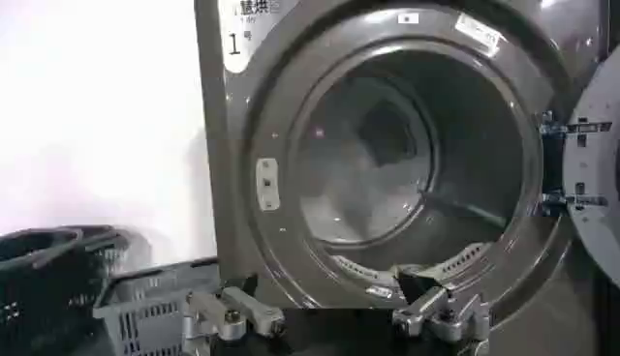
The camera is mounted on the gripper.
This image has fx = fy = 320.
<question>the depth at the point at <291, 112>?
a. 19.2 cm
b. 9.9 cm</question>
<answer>a.</answer>
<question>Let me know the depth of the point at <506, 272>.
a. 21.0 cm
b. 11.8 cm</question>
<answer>a.</answer>
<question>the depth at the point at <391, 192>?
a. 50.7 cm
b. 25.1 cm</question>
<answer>b.</answer>
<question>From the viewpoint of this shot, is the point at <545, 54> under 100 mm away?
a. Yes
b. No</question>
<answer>b.</answer>
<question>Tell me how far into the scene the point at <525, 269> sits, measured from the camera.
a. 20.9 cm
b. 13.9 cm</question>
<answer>a.</answer>
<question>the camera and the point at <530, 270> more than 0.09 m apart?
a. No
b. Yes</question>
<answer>b.</answer>
